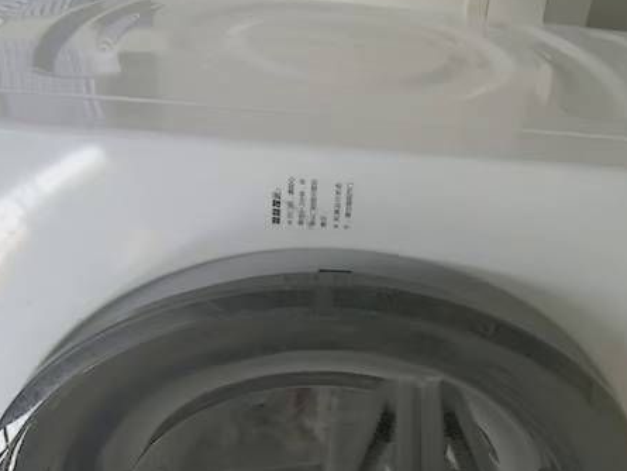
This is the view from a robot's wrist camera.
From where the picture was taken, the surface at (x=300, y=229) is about 16in away.
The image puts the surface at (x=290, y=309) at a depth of 14in.
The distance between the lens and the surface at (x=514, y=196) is 15in.
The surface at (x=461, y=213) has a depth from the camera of 15in.
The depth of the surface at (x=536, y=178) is 15in.
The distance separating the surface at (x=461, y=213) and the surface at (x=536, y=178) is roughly 2in.
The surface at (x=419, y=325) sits 14in from the camera.
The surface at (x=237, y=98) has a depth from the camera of 17in.
